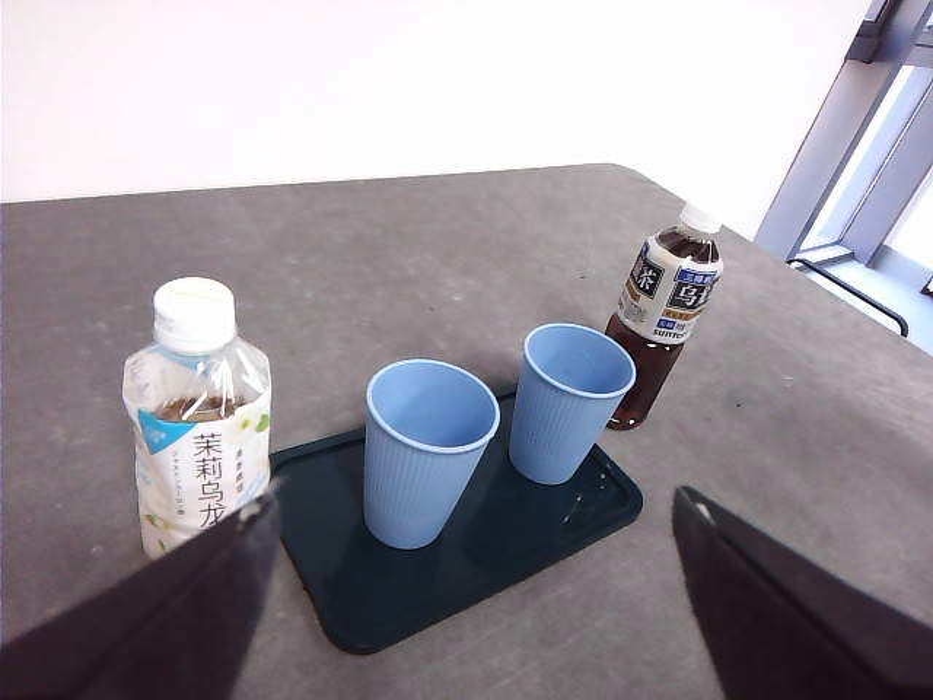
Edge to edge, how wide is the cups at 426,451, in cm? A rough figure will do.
approximately 7cm
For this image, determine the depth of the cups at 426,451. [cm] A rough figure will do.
approximately 37cm
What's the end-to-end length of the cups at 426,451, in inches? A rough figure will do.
approximately 5in
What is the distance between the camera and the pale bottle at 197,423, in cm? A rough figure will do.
approximately 27cm
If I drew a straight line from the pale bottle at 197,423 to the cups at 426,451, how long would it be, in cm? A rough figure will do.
approximately 14cm
